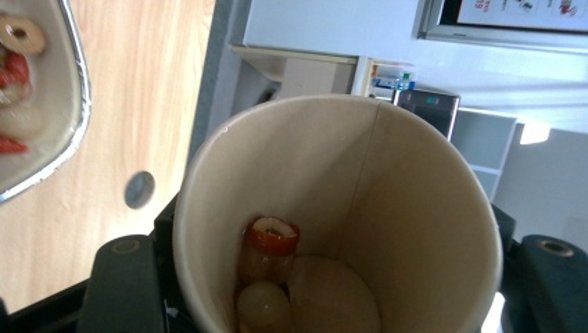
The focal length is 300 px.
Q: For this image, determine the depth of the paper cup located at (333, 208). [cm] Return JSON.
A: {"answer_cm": 13.8}
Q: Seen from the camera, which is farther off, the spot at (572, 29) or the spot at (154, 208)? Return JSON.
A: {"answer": "spot at (572, 29)"}
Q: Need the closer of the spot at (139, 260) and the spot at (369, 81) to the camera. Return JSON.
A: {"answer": "spot at (139, 260)"}
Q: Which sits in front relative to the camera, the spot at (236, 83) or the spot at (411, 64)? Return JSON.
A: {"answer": "spot at (411, 64)"}
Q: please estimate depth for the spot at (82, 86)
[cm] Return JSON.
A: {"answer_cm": 15.3}
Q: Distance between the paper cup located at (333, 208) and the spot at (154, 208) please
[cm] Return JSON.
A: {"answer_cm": 35.1}
